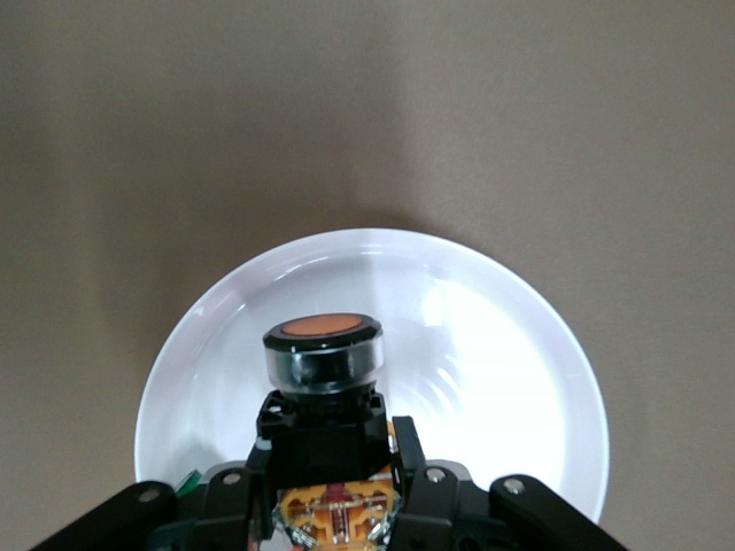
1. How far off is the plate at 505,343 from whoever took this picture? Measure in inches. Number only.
7.1
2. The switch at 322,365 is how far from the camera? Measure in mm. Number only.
119
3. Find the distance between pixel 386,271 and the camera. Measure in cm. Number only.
17.6
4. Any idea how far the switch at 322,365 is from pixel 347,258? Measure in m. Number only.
0.064
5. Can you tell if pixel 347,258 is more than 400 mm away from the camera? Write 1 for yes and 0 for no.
0
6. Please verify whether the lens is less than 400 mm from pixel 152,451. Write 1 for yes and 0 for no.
1
